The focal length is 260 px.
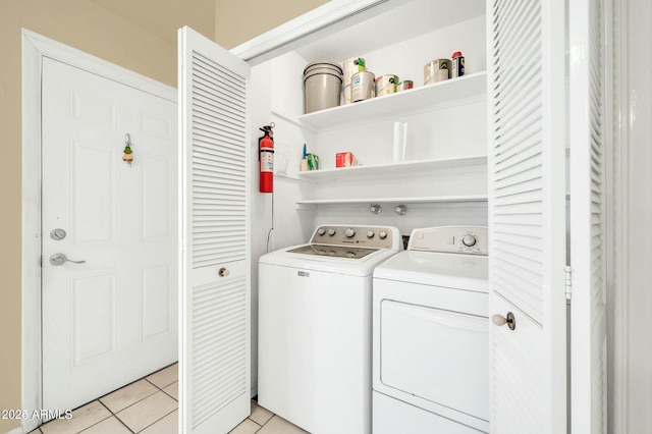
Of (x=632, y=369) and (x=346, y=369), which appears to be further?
(x=346, y=369)

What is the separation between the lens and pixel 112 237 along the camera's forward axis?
6.07 feet

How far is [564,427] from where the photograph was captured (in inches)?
22.6

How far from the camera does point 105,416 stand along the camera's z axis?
163 centimetres

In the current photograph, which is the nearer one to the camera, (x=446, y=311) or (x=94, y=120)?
(x=446, y=311)

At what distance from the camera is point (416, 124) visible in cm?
204

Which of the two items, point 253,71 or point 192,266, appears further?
point 253,71

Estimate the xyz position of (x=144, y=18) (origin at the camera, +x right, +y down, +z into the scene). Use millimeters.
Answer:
(-1348, -1469, 1905)

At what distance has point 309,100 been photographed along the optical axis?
218 centimetres

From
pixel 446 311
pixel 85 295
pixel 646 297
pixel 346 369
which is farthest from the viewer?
pixel 85 295

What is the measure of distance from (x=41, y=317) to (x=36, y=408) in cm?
52

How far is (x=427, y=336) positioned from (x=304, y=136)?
185 cm

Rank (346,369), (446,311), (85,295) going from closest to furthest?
1. (446,311)
2. (346,369)
3. (85,295)

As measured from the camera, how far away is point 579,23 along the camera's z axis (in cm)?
54

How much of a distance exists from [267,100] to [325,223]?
1.16 m

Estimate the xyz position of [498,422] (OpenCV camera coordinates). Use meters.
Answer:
(0.58, 0.69, 0.87)

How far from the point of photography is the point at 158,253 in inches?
82.5

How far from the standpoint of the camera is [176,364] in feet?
7.30

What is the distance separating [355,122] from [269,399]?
2.19 m

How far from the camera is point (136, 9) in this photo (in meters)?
1.82

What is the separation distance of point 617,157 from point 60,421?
9.54 feet

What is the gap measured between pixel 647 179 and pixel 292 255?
1462mm

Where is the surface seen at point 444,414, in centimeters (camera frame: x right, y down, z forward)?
(53, 87, 114)
